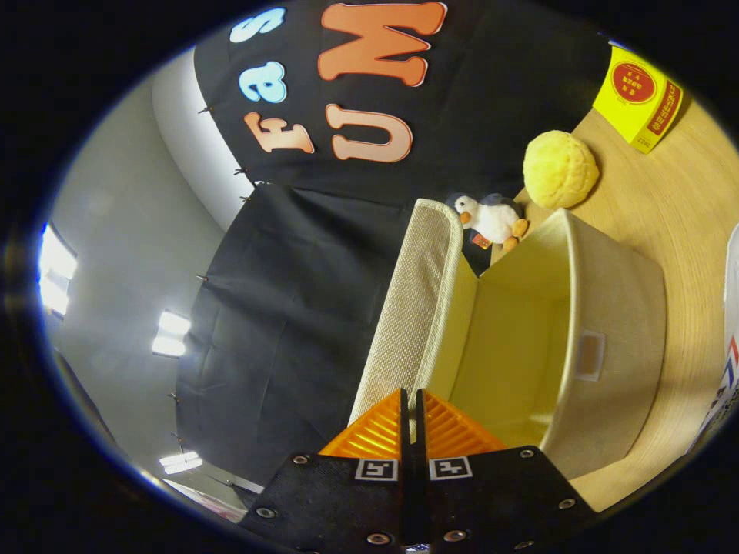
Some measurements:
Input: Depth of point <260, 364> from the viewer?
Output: 40.7 inches.
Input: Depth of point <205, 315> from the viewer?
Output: 45.4 inches.
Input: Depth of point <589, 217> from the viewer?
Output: 11.6 inches.
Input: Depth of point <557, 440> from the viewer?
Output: 3.3 inches.
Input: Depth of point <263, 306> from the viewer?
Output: 44.8 inches.
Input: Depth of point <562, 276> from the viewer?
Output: 9.2 inches.
